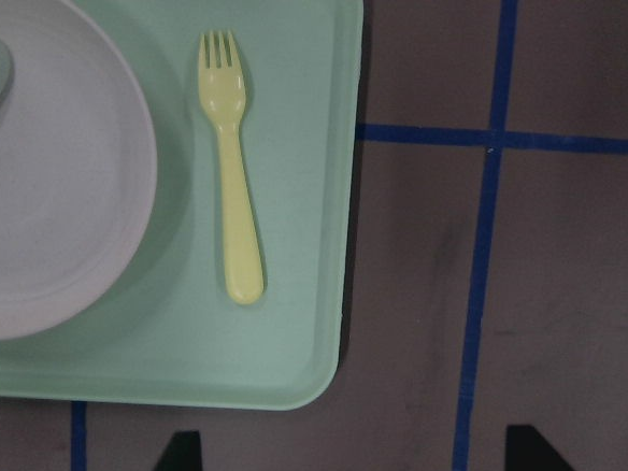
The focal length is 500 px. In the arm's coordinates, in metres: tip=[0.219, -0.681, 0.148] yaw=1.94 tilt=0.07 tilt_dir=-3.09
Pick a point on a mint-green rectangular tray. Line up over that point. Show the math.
Mint-green rectangular tray: at (166, 339)
Spot straight below the gripper: (330, 350)
Error right in the picture ≈ -0.099 m
Error up in the picture ≈ 0.008 m
Picture right, in the arm's axes = (cos(yaw), sin(yaw)) = (cos(1.94), sin(1.94)) = (-0.361, 0.933)
Picture up, in the arm's axes = (-sin(yaw), cos(yaw)) = (-0.933, -0.361)
Move = error right · picture right + error up · picture up = -0.099 · (-0.361, 0.933) + 0.008 · (-0.933, -0.361) = (0.028, -0.095) m
New position = tip + move = (0.219, -0.681) + (0.028, -0.095) = (0.247, -0.776) m
Distance to move = √(0.028² + (-0.095)²) = 0.099 m
Already lined up (within 0.02 m)? 0.099 ≥ 0.02, so no
